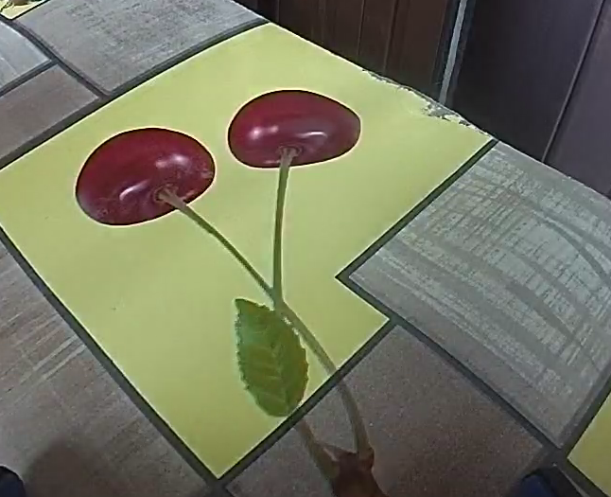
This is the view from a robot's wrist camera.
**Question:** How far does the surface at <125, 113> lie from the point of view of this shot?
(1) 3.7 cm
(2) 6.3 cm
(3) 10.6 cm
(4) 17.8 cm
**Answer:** (4) 17.8 cm

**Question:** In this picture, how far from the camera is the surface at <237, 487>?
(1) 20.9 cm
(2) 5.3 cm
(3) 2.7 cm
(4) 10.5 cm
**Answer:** (4) 10.5 cm

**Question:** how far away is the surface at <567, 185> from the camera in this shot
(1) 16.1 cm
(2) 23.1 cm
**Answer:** (1) 16.1 cm

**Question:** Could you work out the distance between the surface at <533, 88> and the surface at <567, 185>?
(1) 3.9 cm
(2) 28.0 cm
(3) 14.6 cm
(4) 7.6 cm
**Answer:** (2) 28.0 cm

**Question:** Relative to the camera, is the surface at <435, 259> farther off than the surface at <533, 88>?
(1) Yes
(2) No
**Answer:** (2) No

